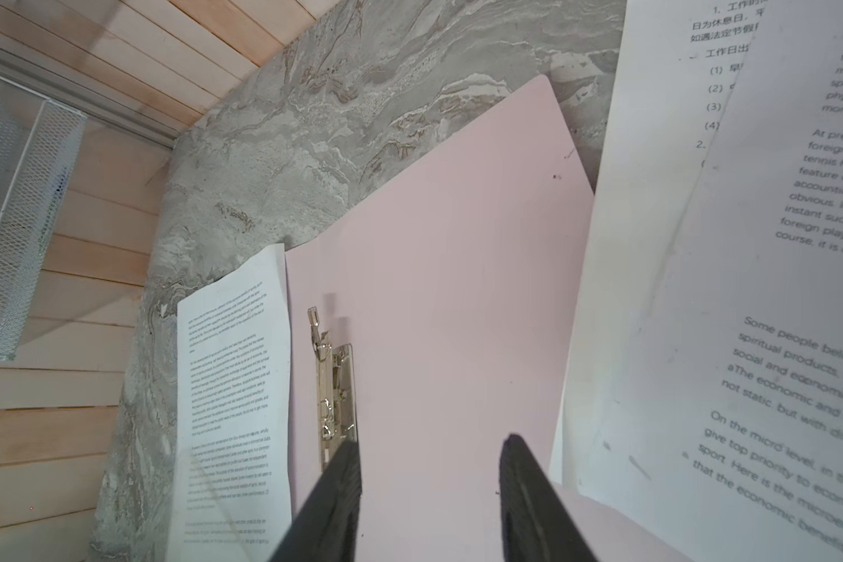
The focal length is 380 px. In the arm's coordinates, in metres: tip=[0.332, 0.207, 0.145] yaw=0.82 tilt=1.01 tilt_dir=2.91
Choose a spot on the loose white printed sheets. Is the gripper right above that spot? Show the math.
Loose white printed sheets: at (786, 322)
Where the gripper would land: (576, 425)
Offset right in the image ≈ 0.089 m
Offset up in the image ≈ 0.039 m
Image right, in the arm's axes = (cos(yaw), sin(yaw)) = (cos(0.82), sin(0.82)) = (0.682, 0.731)
Image up, in the arm's axes = (-sin(yaw), cos(yaw)) = (-0.731, 0.682)
Move = offset right × image right + offset up × image up = 0.089 × (0.682, 0.731) + 0.039 × (-0.731, 0.682) = (0.032, 0.092) m
Goal = tip + move = (0.332, 0.207) + (0.032, 0.092) = (0.364, 0.299) m
Length of the move = √(0.032² + 0.092²) = 0.097 m
Lined up (within 0.02 m)? 0.097 ≥ 0.02, so no
